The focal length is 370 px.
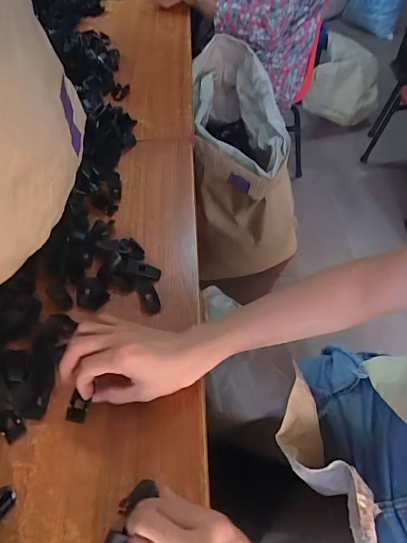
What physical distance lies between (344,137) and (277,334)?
1.522 metres

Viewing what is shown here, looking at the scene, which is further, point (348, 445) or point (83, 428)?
point (348, 445)

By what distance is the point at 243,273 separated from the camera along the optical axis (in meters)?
1.083

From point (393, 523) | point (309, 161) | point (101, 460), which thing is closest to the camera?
point (101, 460)

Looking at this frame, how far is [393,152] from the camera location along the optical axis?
1.505 meters

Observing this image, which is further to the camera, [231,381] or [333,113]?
[333,113]

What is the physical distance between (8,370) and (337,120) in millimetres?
1681

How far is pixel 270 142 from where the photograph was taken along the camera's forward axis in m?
0.795

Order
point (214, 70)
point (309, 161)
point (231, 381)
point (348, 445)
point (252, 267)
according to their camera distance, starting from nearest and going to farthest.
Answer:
point (348, 445)
point (231, 381)
point (214, 70)
point (252, 267)
point (309, 161)

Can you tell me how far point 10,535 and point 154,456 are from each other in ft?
0.423

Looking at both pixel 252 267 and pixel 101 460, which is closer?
pixel 101 460

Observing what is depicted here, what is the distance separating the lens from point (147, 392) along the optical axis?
0.335 metres

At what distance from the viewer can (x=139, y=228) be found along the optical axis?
49.9 cm

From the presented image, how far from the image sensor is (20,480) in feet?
1.076

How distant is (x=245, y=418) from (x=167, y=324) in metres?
0.187

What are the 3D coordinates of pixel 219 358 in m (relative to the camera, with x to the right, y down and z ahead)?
(0.016, 0.084, 0.356)

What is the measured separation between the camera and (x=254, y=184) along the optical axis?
0.706 metres

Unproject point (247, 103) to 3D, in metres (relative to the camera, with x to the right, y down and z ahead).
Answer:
(0.111, -0.424, 0.938)

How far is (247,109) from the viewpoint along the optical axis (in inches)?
36.92

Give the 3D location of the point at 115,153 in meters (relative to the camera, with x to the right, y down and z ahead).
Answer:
(-0.140, -0.186, 0.588)

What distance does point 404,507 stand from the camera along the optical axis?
0.366 meters

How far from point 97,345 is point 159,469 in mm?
124

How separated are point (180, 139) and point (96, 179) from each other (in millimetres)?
181
